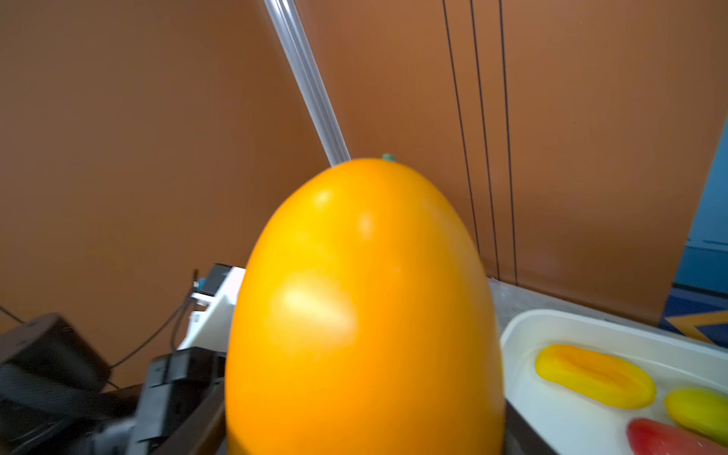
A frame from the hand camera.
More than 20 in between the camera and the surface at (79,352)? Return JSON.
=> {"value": false}
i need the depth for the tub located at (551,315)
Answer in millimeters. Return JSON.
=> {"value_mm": 403}
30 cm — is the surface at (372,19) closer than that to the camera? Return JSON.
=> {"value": false}
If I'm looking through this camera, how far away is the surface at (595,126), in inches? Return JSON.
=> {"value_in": 13.2}
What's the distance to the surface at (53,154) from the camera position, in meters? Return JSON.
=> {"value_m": 0.370}
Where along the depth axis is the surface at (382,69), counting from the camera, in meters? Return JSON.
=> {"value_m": 0.491}
